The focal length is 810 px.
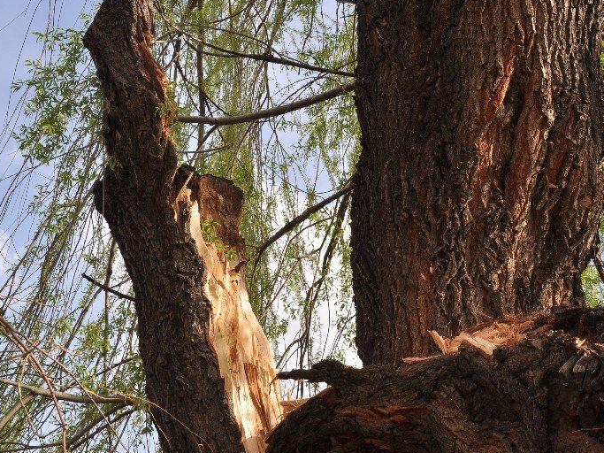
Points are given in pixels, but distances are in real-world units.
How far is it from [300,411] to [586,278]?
2.01 meters

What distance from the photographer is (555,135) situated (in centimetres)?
244

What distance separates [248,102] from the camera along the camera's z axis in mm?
3516

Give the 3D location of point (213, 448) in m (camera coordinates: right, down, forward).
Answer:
(-0.24, 0.61, 2.22)

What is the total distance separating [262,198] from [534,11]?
139 cm

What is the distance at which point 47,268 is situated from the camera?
103 inches

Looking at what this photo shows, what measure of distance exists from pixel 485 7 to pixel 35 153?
4.69 ft

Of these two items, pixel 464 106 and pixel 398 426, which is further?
pixel 464 106

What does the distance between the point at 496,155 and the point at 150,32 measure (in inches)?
43.2

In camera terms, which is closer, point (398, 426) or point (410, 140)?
point (398, 426)

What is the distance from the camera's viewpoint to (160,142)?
232 cm

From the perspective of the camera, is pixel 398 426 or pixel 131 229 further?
pixel 131 229

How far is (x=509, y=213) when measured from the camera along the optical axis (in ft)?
7.97

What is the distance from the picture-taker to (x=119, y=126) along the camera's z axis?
7.60ft

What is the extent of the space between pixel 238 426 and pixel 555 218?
3.74ft

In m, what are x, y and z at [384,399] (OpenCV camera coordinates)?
(0.20, 0.43, 2.02)

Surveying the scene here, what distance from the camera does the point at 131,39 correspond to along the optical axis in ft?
7.60

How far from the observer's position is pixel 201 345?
2272 millimetres

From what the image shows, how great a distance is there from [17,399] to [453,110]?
1616 mm

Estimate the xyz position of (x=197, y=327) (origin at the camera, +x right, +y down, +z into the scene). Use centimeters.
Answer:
(-30, 29, 229)

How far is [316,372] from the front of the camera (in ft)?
6.93
